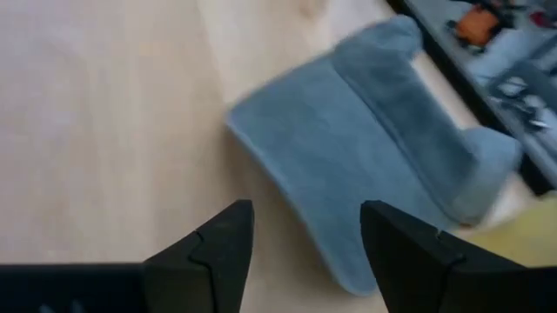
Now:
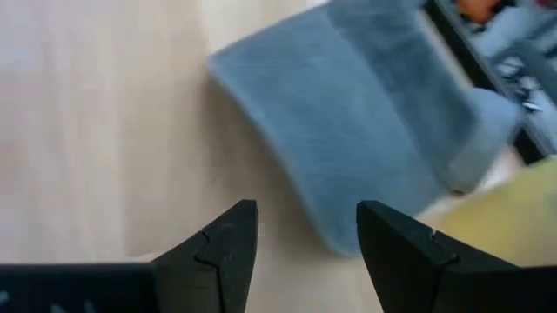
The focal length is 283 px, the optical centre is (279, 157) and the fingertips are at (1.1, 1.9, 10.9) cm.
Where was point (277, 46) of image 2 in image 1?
[287, 100]
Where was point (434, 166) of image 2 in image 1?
[440, 203]
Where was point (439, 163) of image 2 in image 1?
[444, 200]
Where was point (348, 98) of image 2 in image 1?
[353, 145]
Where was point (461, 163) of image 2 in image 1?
[466, 198]
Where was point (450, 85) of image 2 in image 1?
[449, 129]
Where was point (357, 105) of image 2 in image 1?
[362, 151]
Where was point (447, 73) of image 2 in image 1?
[446, 117]
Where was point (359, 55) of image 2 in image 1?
[361, 102]
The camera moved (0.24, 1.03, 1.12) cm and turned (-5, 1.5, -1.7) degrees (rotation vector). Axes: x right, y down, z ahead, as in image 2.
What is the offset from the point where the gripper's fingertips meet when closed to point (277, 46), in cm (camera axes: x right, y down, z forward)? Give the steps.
Same point in image 1: (287, 100)
Lens distortion: small
With the camera's turn undone = (287, 100) rotated by (5, -1.5, 1.7) degrees = (282, 74)
Disparity in y = 74 − 46 = 28 px
Pixels from centre = 74 − 157 = -83 px
Depth = (focal length × move down − pixels from centre × move ahead) ÷ disparity = (283 × 1.03 − (-83) × 1.12) ÷ 28 = (291.49 − (-92.96)) ÷ 28 = 384.45 ÷ 28 = 13.7 cm
Right of the camera = (x − centre x) × depth ÷ focal length = (277 − 279) × 13.7 ÷ 283 = -0.1 cm
Down from the camera = (y − centre y) × depth ÷ focal length = (46 − 157) × 13.7 ÷ 283 = -5.4 cm
From the fingertips = (right, down, depth) − fingertips = (-0.1, -5.4, 13.7) − (1.1, 1.9, 10.9) = (-1.2, -7.3, 2.8) cm
Would the fingertips close on that exact spot? no
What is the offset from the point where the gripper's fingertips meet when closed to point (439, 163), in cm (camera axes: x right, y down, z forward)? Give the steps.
Same point in image 1: (444, 200)
Lens distortion: small, but the parallax is too slight for a reliable depth
Estimated depth ≈ 15.2 cm
Right of the camera = (x − centre x) × depth ÷ focal length = (439 − 279) × 15.2 ÷ 283 = 8.6 cm
Down from the camera = (y − centre y) × depth ÷ focal length = (163 − 157) × 15.2 ÷ 283 = 0.3 cm
From the fingertips = (right, down, depth) − fingertips = (8.6, 0.3, 15.2) − (1.1, 1.9, 10.9) = (7.5, -1.6, 4.3) cm
Would the fingertips close on that exact spot? no
